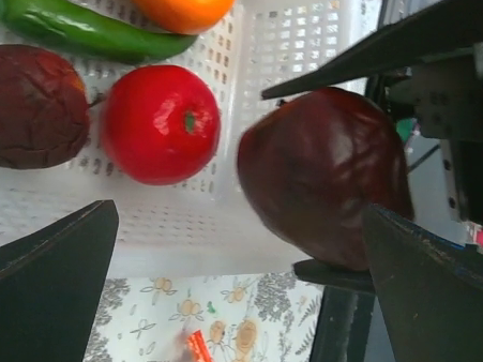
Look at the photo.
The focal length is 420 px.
In the camera's view, shifting the gripper which way, right or left, would widen the sideways gap to the red ball?
right
If the wrist camera were aimed at the red ball, which way should it pan to aim at the long green pepper at (36,13), left or right?
left
